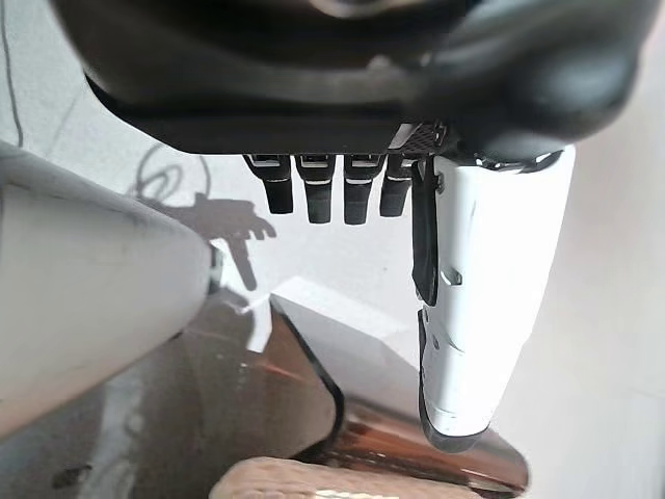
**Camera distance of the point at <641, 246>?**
It's about 52.8 inches away.

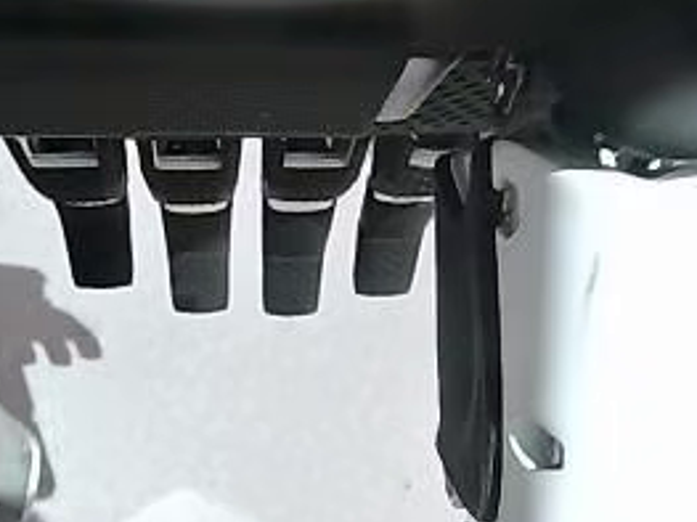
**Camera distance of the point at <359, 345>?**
It's about 28.9 inches away.

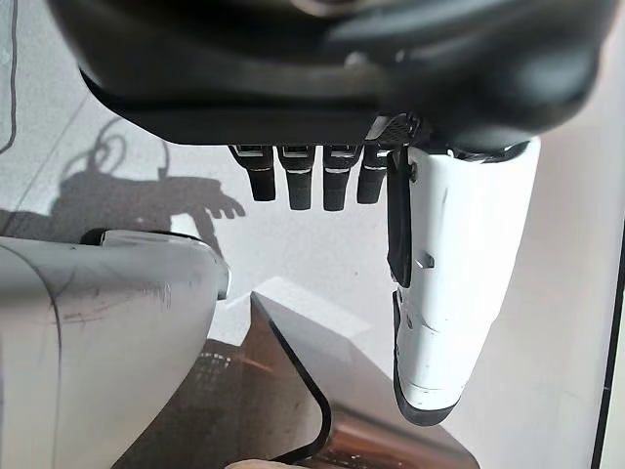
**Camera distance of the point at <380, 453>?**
It's about 12.5 inches away.

